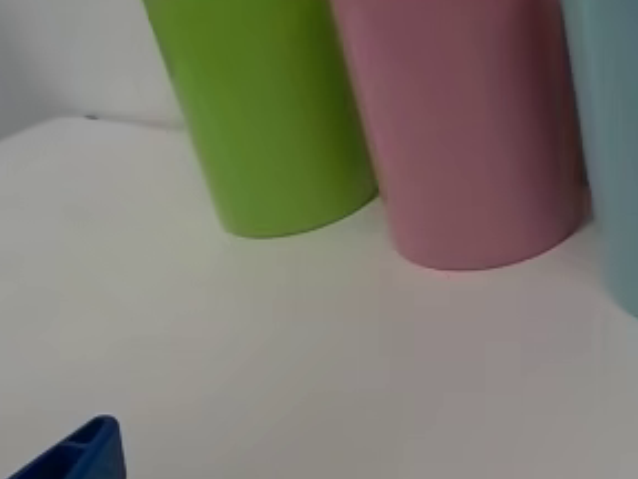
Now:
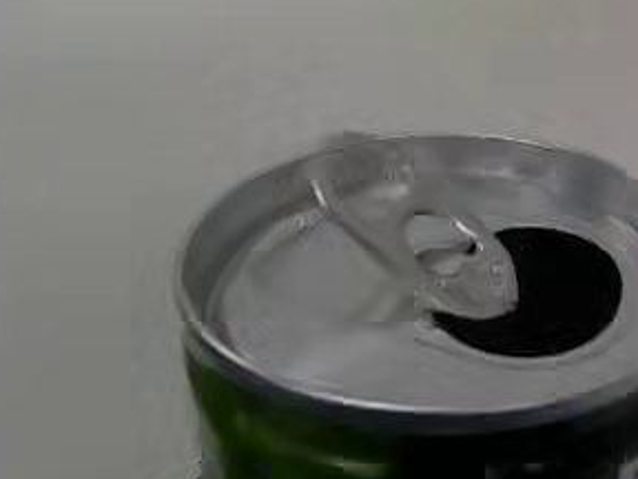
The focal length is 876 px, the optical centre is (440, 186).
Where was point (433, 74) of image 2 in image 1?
out of view
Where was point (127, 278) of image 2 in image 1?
out of view
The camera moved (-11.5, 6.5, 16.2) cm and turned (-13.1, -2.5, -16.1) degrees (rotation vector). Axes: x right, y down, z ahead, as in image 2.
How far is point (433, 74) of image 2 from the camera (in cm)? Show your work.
Match in image 1: out of view, so can't triangulate
Estimated depth: about 32.8 cm
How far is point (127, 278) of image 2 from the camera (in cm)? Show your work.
Match in image 1: out of view, so can't triangulate
Estimated depth: about 23.3 cm
